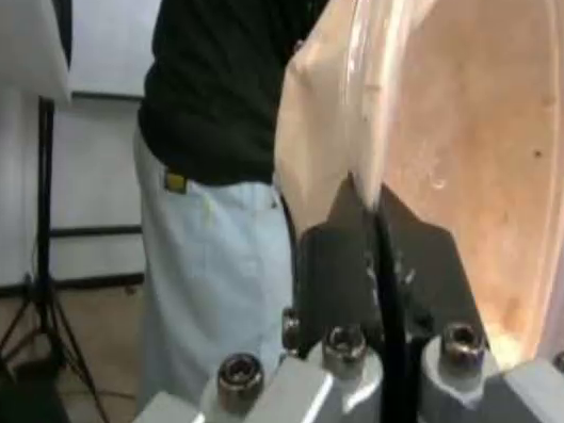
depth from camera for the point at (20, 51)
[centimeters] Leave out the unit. 144.3
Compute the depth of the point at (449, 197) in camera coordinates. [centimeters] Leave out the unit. 20.2
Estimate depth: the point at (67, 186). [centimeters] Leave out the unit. 254.3
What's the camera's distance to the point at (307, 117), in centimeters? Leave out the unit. 17.7
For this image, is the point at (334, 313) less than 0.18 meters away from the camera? yes
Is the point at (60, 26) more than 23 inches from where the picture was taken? yes
